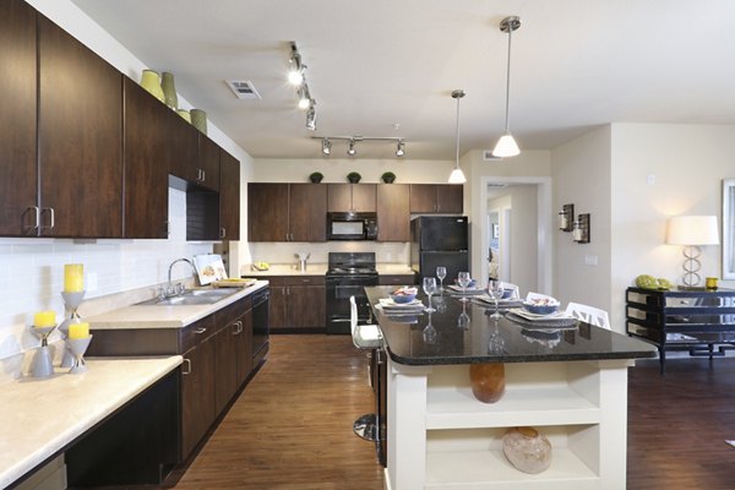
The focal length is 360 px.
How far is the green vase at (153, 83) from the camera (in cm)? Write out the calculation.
Endpoints: (142, 70), (165, 102)
Physical size ≈ 25.8 cm
Size in pixels = √((165 - 142)² + (102 - 70)²) = 39 px
Depth = focal length × physical size / size in pixels = 360 × 25.8 / 39 = 238.2 cm
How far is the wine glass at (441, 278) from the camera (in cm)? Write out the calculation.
Endpoints: (440, 266), (440, 292)
Physical size ≈ 20.7 cm
Size in pixels = 292 - 266 = 26 px
Depth = focal length × physical size / size in pixels = 360 × 20.7 / 26 = 286.6 cm
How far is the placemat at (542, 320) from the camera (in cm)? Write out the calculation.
Endpoints: (506, 317), (578, 322)
Physical size ≈ 37.9 cm
Size in pixels = √((578 - 506)² + (322 - 317)²) = 72 px
Depth = focal length × physical size / size in pixels = 360 × 37.9 / 72 = 189.5 cm
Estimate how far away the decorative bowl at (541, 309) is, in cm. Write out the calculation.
Endpoints: (523, 306), (558, 307)
Physical size ≈ 19.0 cm
Size in pixels = √((558 - 523)² + (307 - 306)²) = 35 px
Depth = focal length × physical size / size in pixels = 360 × 19.0 / 35 = 195.4 cm
